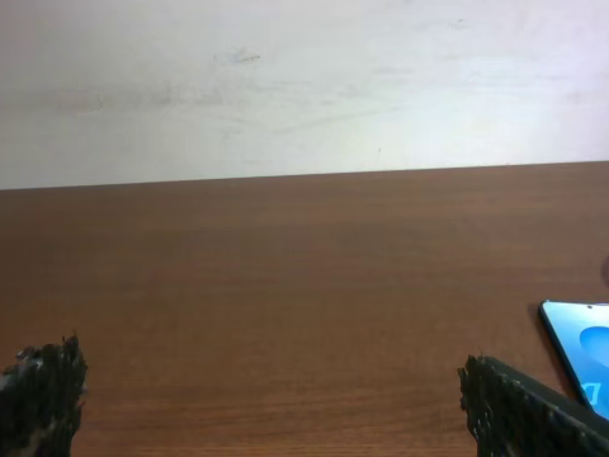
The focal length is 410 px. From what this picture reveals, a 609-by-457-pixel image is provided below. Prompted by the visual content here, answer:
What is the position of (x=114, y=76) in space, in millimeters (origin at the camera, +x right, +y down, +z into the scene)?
(-258, -206, 544)

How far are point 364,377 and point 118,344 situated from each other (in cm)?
20.4

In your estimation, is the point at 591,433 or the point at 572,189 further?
the point at 572,189

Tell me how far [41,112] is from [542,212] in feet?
2.225

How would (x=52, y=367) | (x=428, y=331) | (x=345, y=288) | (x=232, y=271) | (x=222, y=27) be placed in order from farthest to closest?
(x=222, y=27) → (x=232, y=271) → (x=345, y=288) → (x=428, y=331) → (x=52, y=367)

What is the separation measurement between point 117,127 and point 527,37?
568 millimetres

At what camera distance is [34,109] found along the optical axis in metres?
0.559

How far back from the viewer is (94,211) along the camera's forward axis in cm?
54.7

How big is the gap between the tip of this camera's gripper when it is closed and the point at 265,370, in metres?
0.232

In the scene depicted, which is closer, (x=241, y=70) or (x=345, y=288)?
(x=345, y=288)

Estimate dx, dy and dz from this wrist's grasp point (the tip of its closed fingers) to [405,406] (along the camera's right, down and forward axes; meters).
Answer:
(0.075, 0.088, 0.189)

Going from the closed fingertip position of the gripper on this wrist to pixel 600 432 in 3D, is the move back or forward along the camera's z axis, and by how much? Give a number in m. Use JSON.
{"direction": "back", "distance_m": 0.028}

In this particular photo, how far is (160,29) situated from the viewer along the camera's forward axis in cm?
51.9

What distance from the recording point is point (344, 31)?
53.1 centimetres

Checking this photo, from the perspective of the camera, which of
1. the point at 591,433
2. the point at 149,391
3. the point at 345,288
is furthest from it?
the point at 345,288

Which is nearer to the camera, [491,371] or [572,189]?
[491,371]

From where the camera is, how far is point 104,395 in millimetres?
294

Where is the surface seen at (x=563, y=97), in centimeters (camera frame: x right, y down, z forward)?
(35.9, -18.2, 58.7)

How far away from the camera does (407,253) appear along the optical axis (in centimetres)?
44.2

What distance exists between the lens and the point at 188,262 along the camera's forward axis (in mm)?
438

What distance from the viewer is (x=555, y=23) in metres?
0.539

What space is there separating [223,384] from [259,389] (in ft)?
0.089

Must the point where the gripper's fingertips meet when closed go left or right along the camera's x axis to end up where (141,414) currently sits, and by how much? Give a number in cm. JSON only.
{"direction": "left", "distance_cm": 10.8}

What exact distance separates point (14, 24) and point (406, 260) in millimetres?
569

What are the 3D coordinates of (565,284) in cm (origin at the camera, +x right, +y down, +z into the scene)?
(24.0, 5.2, 39.1)

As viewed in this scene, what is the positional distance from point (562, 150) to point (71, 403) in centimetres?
70.6

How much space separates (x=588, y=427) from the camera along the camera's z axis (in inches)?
2.68
